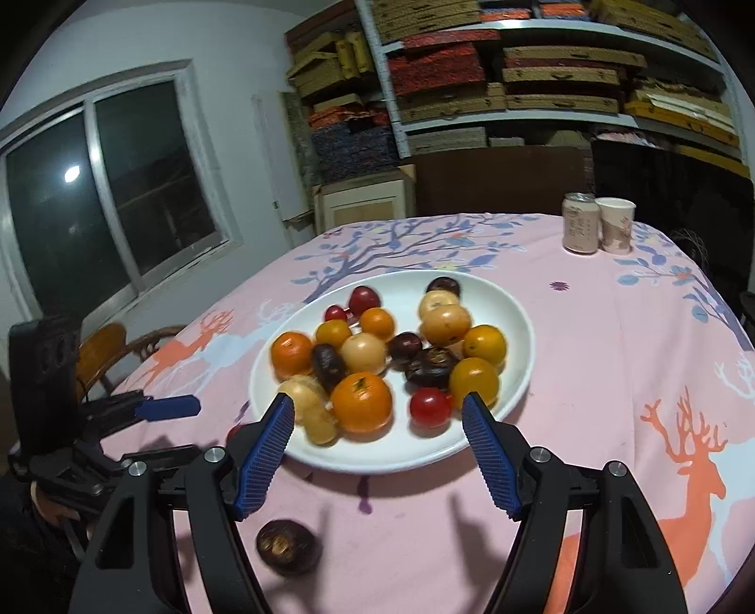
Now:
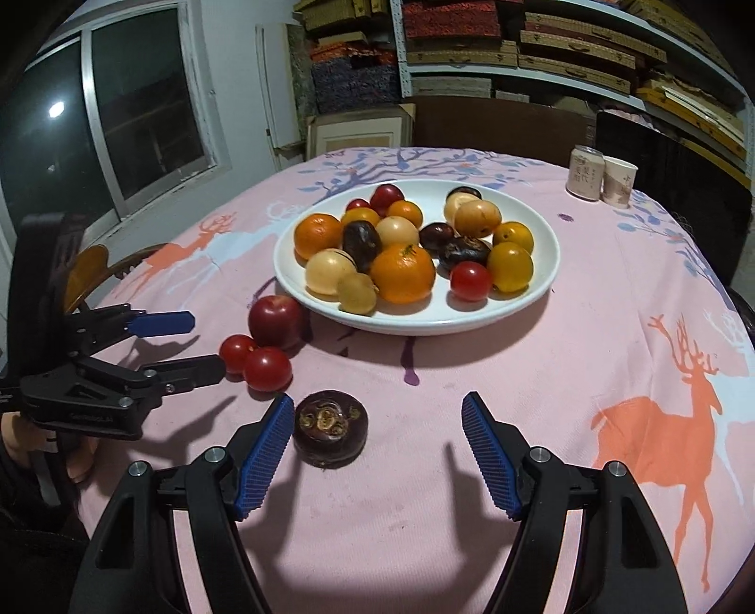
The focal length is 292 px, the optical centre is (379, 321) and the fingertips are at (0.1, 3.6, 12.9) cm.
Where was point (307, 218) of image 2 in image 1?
[279, 338]
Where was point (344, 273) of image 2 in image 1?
[308, 403]
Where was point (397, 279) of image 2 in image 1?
[353, 413]
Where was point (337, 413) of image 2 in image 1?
[289, 541]
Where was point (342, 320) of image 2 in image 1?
[296, 460]
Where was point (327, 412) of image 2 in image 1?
[281, 538]
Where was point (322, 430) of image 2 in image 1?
[276, 554]
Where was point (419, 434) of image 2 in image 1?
[364, 561]
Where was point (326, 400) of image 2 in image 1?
[282, 528]
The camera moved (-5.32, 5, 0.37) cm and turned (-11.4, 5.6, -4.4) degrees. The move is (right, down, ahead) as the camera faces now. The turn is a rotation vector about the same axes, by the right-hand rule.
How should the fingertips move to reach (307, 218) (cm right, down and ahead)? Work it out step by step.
Match in image 1: (279, 338)
Lens distortion: small
Corrected for the turn = (279, 338) rotated by (11.4, -5.6, 4.4) degrees = (246, 270)
Disparity in x = 246 − 307 = -61 px
Pixels from centre = 246 − 379 = -133 px
Depth = (focal length × move right − pixels from centre × move ahead) / disparity = (292 × (-5.32) − (-133) × 0.37) / (-61) = (-1553.44 − (-49.21)) / (-61) = -1504.23 / (-61) = 24.7 cm
Right of the camera ≈ -6.5 cm
Down from the camera ≈ -9.3 cm
Offset = (right, down, depth) − fingertips = (-6.5, -9.3, 24.7) − (0.1, 3.6, 12.9) = (-6.6, -12.9, 11.8) cm
Between the fingers? no
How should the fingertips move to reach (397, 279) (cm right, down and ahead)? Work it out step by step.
Match in image 1: (353, 413)
Lens distortion: small
Corrected for the turn = (353, 413) rotated by (11.4, -5.6, 4.4) degrees = (321, 350)
Disparity in x = 321 − 397 = -76 px
Pixels from centre = 321 − 379 = -58 px
Depth = (focal length × move right − pixels from centre × move ahead) / disparity = (292 × (-5.32) − (-58) × 0.37) / (-76) = (-1553.44 − (-21.46)) / (-76) = -1531.98 / (-76) = 20.2 cm
Right of the camera = (x − centre x) × depth / focal length = (397 − 379) × 20.2 / 292 = 1.2 cm
Down from the camera = (y − centre y) × depth / focal length = (279 − 321) × 20.2 / 292 = -2.9 cm
Offset = (right, down, depth) − fingertips = (1.2, -2.9, 20.2) − (0.1, 3.6, 12.9) = (1.1, -6.5, 7.3) cm
Between the fingers? no
